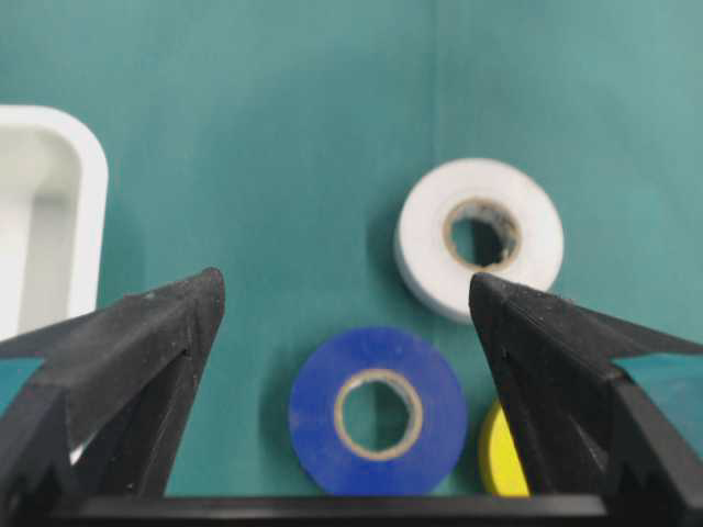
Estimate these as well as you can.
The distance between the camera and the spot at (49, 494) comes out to 85 millimeters.
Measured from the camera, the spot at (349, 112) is 350 millimeters away.
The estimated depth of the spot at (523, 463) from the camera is 135 millimeters.
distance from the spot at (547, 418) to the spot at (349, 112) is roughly 243 millimeters
